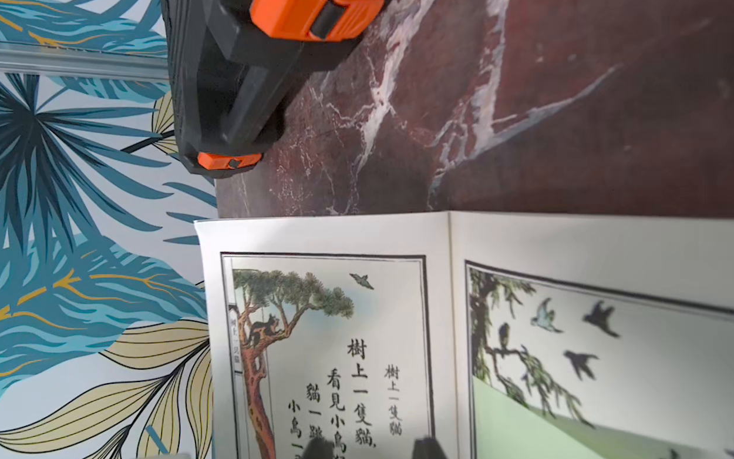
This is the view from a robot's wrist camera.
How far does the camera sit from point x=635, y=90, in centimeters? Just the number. 10.5
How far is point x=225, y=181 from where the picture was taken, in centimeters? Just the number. 62.6
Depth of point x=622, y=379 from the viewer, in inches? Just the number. 4.2
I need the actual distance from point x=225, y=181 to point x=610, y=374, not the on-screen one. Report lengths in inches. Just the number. 23.7
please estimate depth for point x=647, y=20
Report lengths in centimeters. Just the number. 10.2
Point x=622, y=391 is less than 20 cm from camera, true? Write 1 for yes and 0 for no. 1
